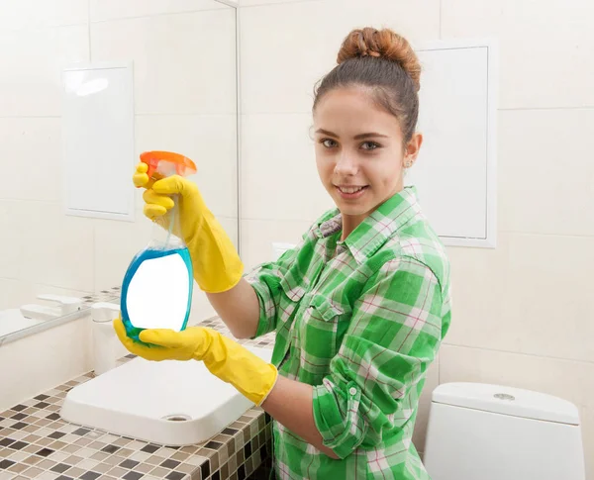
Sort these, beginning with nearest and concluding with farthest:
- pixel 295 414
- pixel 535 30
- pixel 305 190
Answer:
pixel 295 414, pixel 535 30, pixel 305 190

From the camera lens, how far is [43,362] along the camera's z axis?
139cm

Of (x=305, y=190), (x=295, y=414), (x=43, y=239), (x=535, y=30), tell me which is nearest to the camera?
(x=295, y=414)

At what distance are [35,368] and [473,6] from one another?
4.54ft

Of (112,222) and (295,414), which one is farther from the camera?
(112,222)

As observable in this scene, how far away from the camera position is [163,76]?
5.64 ft

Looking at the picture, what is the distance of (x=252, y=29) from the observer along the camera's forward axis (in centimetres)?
196

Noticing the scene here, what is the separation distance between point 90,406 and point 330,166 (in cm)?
66

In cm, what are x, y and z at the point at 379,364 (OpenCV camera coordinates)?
(12, 18, 93)

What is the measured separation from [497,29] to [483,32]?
0.03m

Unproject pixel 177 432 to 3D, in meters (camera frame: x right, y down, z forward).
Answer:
(-0.22, 0.35, 1.17)

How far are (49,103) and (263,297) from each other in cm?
62

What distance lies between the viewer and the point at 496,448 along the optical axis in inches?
62.3

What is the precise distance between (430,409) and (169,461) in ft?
2.84

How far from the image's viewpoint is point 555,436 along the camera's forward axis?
5.07ft

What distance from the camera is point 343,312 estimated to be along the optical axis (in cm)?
102

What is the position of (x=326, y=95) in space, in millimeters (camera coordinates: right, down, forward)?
(48, -236, 1048)

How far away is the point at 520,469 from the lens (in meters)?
1.56

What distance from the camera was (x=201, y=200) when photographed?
109 cm

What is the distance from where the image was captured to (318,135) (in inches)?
42.1

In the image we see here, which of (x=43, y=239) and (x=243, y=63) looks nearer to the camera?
(x=43, y=239)

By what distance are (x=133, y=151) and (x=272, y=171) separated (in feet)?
1.68

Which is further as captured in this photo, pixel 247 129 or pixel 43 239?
pixel 247 129
